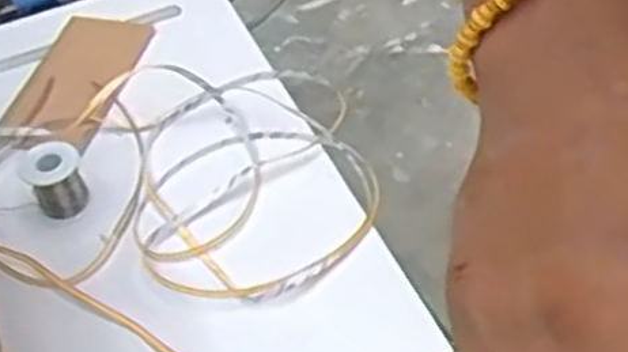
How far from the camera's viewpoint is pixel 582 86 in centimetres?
26.5

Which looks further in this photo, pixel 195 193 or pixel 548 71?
pixel 195 193

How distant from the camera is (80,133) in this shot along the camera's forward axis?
36.98 inches

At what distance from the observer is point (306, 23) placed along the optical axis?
187.8 centimetres

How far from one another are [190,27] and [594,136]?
2.895 ft

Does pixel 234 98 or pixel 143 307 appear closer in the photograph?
pixel 143 307

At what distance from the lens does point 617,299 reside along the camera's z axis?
0.22m

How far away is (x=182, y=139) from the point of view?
954 mm

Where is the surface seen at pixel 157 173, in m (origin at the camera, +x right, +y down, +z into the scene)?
(-0.145, -0.002, 0.917)

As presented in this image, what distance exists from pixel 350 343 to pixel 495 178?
25.84 inches

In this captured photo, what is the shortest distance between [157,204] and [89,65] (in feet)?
0.78

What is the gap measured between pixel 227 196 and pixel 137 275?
10.6cm

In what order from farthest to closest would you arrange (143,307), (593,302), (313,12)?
1. (313,12)
2. (143,307)
3. (593,302)

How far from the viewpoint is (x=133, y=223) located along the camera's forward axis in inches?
34.31

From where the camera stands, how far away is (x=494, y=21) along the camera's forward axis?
28.1 cm

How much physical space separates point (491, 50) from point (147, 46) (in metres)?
0.81

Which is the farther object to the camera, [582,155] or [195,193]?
[195,193]

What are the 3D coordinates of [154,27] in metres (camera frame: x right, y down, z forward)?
(-0.175, -0.163, 1.102)

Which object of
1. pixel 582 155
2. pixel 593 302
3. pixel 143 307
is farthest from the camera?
pixel 143 307

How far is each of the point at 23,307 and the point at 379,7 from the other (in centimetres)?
122.7

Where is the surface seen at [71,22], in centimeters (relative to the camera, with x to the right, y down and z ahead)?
(-26.8, -16.9, 111.0)

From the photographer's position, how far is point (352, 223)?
0.84 m

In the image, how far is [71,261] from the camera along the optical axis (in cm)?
85.2
